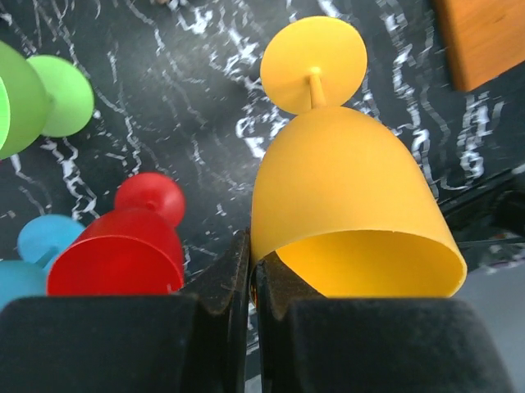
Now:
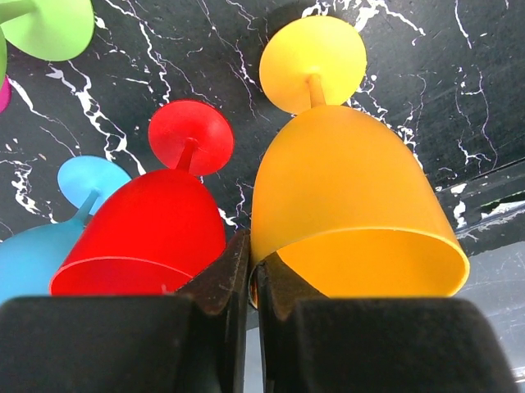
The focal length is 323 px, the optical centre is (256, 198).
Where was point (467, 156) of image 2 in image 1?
hidden
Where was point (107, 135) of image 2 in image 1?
[79, 197]
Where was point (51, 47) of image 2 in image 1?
[54, 126]
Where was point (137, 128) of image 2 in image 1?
[107, 192]
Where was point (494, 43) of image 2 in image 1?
hidden
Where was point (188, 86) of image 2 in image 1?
[154, 162]
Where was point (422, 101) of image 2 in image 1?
hidden
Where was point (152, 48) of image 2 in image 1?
[132, 134]
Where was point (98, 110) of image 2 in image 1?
[77, 176]
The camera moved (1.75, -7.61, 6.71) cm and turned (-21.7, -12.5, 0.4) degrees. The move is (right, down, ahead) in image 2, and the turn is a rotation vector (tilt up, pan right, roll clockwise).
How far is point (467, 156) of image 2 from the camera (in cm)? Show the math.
In image 1: hidden, so can't triangulate
Estimated depth ~ 29.5 cm
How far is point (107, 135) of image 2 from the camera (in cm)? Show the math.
In image 1: (79, 197)
Lens distortion: small
Without the rotation = (79, 197) rotated by (21.7, 12.5, -0.4) degrees = (153, 75)
Disparity in y = 75 - 135 = -60 px
Pixels from centre = 75 - 198 = -123 px
Depth = (focal length * move down - pixels from centre * move ahead) / disparity = (323 * (-7.61) - (-123) * 6.71) / (-60) = (-2458.03 - (-825.33)) / (-60) = -1632.7 / (-60) = 27.2 cm
